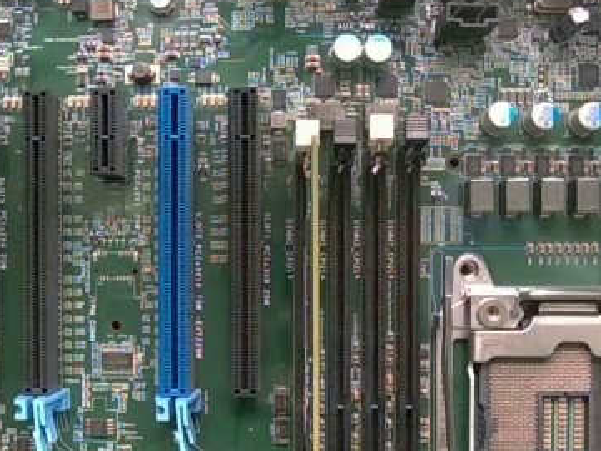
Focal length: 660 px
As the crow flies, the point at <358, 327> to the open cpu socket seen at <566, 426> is 7 cm.
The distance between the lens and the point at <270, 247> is 20 cm.
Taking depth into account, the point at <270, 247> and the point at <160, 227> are 3 cm apart.
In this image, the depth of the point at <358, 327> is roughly 20 cm.
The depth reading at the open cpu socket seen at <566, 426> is 20 cm.
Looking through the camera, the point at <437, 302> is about 20 cm away.
